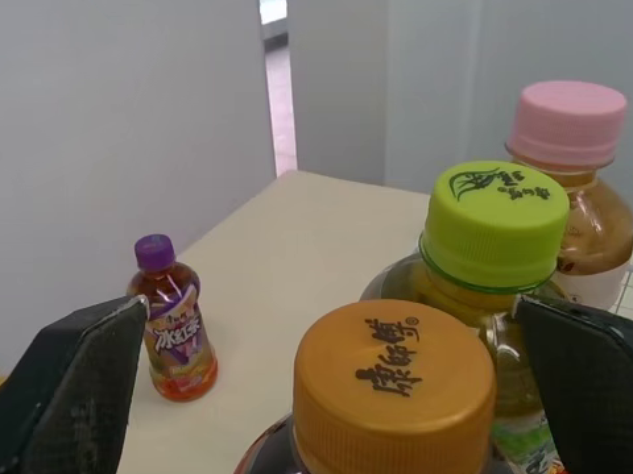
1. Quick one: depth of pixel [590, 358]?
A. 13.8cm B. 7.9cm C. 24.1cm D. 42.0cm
B.
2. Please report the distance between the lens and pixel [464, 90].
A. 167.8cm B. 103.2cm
B.
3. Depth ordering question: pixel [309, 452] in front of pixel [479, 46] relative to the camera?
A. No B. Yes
B.
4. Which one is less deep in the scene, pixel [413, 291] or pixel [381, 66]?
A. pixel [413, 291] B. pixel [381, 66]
A.
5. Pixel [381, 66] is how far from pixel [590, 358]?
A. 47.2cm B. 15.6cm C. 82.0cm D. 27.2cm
C.
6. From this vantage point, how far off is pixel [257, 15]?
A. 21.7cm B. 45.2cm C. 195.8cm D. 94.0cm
D.
